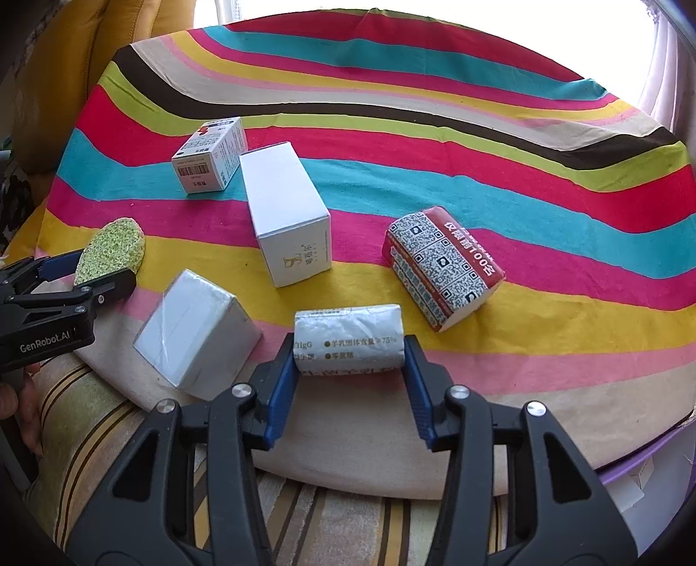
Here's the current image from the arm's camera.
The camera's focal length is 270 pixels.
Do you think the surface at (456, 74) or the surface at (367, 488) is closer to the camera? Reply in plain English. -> Pretty sure it's the surface at (367, 488).
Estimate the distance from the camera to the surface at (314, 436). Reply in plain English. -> The surface at (314, 436) sits about 10.1cm away.
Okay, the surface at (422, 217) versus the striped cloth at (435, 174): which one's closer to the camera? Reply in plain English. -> Closer: the surface at (422, 217)
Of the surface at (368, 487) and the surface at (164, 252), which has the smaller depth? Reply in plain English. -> The surface at (368, 487) is closer to the camera.
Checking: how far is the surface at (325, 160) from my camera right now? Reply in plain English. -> 21.4cm.
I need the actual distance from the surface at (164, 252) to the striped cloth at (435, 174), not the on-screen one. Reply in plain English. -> Somewhere around 22.0cm.
